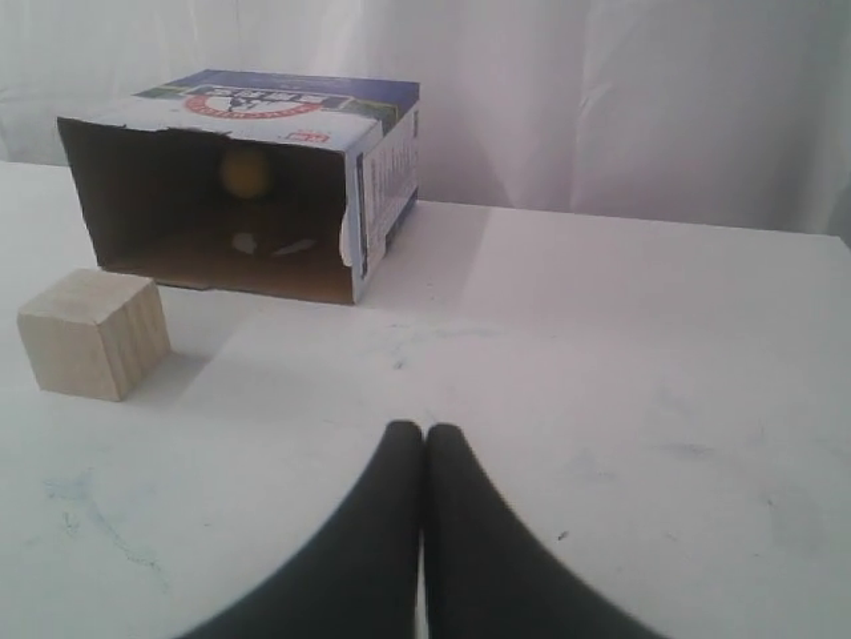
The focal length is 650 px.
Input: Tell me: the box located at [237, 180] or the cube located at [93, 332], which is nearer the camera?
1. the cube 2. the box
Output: 1. the cube
